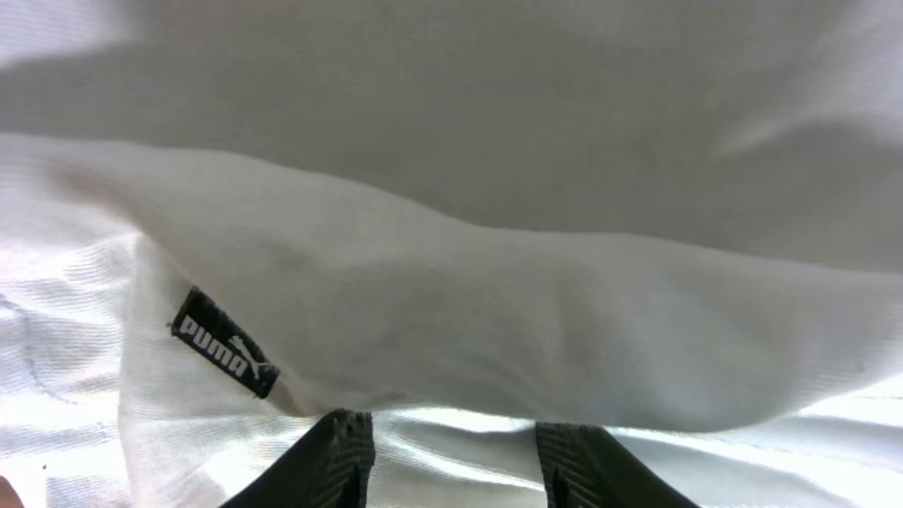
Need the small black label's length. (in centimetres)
2.5 centimeters.
